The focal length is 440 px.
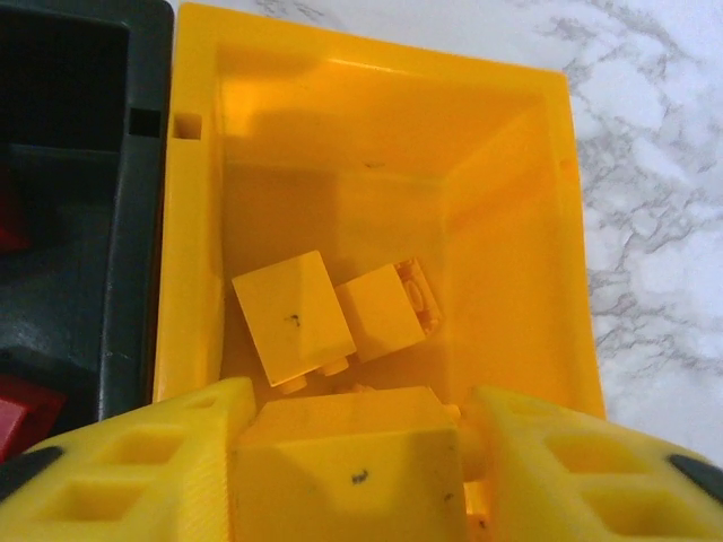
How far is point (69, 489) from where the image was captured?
0.059 m

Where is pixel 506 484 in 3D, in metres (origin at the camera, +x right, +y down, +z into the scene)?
(0.025, 0.037, 0.075)

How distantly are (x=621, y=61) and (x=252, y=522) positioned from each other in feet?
1.002

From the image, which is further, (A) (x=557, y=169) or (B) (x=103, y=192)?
(B) (x=103, y=192)

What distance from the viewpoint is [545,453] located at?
65 mm

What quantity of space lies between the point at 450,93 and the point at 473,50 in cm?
11.7

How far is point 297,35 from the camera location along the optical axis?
0.396ft

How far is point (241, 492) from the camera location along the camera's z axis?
72 millimetres

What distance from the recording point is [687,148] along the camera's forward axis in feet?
0.861

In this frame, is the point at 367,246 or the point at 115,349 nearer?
the point at 115,349

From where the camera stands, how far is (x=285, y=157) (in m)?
0.181

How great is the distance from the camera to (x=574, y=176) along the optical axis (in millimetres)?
138

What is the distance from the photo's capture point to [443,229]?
8.10 inches

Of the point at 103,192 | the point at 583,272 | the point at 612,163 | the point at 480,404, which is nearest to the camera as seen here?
the point at 480,404

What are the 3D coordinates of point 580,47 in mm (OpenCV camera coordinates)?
(128, -128, 254)

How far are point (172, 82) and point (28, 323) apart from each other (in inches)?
4.28

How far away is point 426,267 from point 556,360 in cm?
8.0
